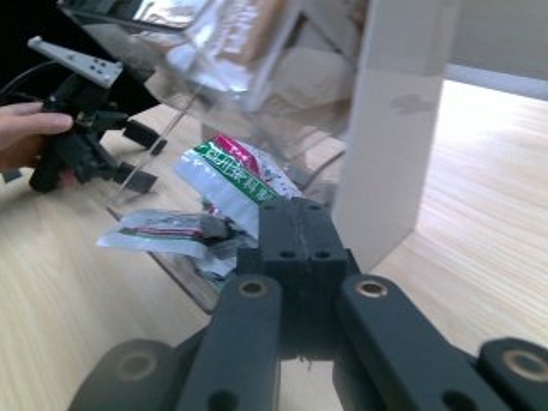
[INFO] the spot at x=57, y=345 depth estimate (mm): 263
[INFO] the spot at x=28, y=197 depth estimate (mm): 412
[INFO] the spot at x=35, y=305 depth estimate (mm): 292
